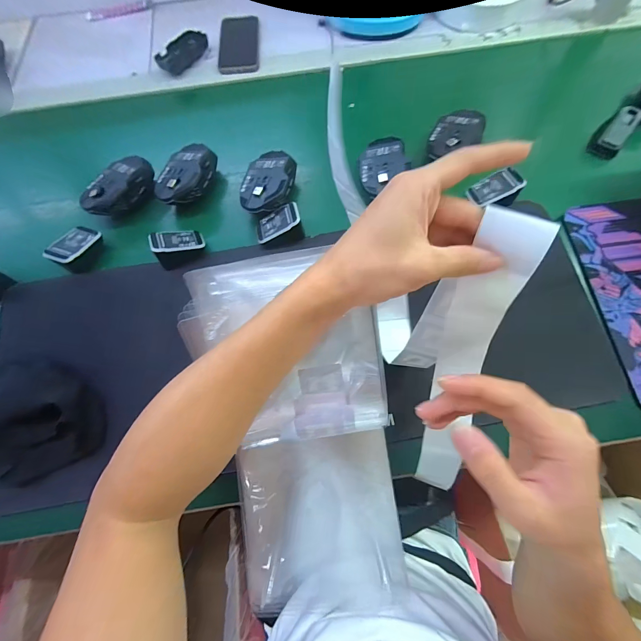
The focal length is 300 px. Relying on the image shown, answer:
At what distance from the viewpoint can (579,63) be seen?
641mm

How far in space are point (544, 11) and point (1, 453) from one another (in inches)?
45.69

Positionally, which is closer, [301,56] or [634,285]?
[634,285]

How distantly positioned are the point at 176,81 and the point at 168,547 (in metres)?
0.75

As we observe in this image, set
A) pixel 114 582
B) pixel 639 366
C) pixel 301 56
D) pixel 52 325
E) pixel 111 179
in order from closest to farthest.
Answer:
pixel 114 582, pixel 639 366, pixel 52 325, pixel 111 179, pixel 301 56

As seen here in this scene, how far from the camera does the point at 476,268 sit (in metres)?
0.20

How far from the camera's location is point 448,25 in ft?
1.98

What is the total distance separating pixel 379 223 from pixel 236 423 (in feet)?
0.58

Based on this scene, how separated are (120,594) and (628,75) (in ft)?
3.58

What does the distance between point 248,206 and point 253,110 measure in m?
0.45

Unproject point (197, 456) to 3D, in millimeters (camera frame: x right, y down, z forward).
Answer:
(-89, 98, 220)

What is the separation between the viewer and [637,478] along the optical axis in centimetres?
67.2

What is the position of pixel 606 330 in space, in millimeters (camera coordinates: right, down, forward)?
(369, 13, 392)

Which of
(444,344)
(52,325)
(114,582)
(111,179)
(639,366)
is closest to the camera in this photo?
(114,582)

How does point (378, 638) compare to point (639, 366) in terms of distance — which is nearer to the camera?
point (378, 638)

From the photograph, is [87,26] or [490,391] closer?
[490,391]

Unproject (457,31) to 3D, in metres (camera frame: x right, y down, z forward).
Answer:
(0.269, -0.565, 0.596)

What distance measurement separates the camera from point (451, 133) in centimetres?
47.4

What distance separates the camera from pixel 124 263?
1.665 feet

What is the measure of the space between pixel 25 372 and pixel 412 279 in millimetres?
446

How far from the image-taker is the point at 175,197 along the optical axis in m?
0.45

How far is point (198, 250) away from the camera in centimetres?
44.3

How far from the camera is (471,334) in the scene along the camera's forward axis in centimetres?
27.3
